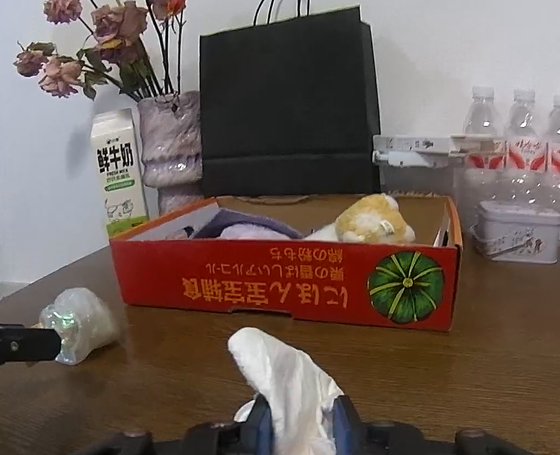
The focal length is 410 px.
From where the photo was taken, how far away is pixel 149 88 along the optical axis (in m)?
0.621

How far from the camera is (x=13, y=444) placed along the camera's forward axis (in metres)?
0.195

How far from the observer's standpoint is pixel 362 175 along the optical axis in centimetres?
52.4

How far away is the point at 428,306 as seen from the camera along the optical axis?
0.293 meters

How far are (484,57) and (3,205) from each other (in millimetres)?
1259

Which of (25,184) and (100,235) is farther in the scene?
(25,184)

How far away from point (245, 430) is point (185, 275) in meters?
0.283

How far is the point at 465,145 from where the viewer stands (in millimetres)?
443

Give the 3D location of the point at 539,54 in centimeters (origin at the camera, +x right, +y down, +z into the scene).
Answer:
(37.7, -28.4, 48.8)

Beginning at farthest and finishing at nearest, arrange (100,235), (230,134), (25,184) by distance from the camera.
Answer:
(25,184)
(100,235)
(230,134)

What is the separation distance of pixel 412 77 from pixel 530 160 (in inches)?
8.41

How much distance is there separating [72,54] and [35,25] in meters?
0.212

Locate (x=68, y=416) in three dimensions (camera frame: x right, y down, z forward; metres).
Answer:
(-0.145, 0.119, 0.226)

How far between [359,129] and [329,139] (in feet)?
0.140

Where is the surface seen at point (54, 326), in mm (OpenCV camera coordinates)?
(-178, 69, 279)

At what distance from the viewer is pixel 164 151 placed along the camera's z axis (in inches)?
24.37

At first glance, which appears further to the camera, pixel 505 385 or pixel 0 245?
pixel 0 245

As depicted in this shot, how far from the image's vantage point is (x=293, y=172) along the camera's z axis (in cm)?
56.2

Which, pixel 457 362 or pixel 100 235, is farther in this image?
pixel 100 235

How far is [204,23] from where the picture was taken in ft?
2.231

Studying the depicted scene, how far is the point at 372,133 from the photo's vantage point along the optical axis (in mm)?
523

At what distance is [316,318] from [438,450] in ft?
0.839

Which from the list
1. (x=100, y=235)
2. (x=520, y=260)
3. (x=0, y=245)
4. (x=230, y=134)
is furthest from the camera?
(x=0, y=245)
